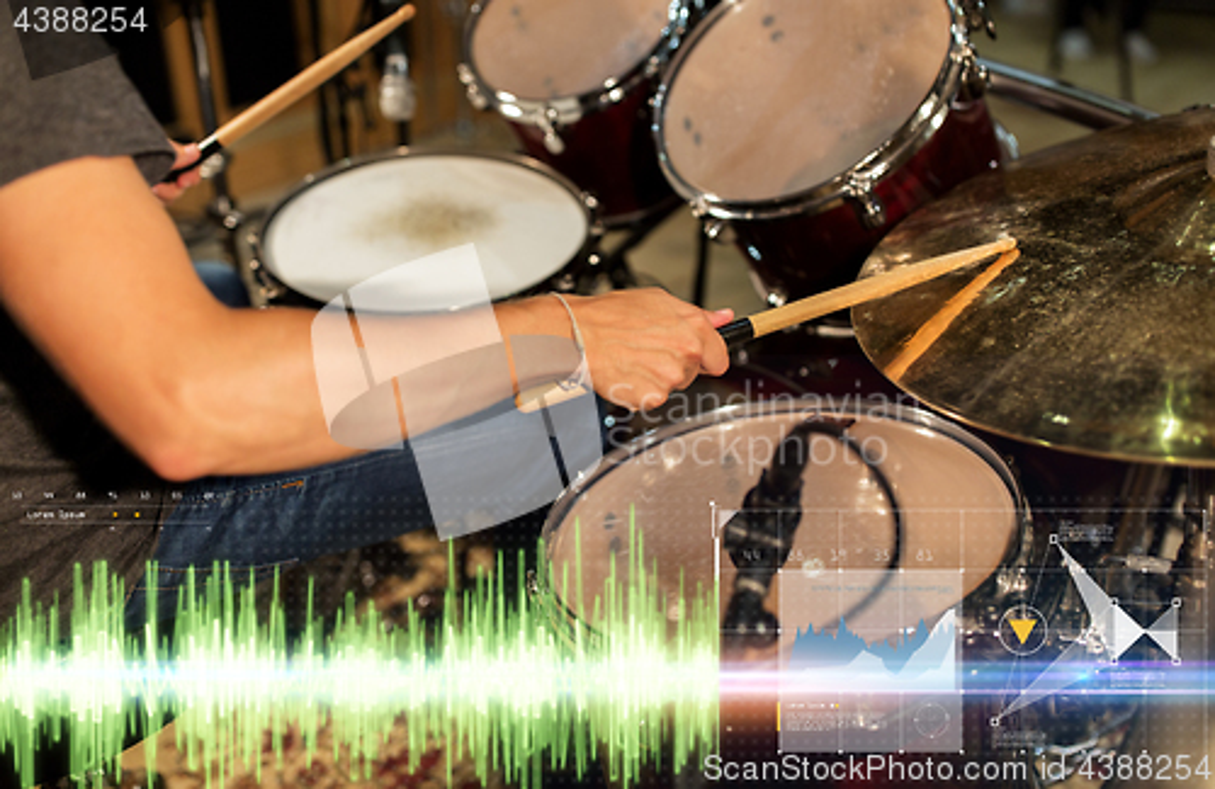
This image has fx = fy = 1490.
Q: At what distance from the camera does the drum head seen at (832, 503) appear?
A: 1.27 meters
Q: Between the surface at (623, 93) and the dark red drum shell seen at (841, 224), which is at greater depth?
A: The surface at (623, 93)
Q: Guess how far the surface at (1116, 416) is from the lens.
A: 1.03 meters
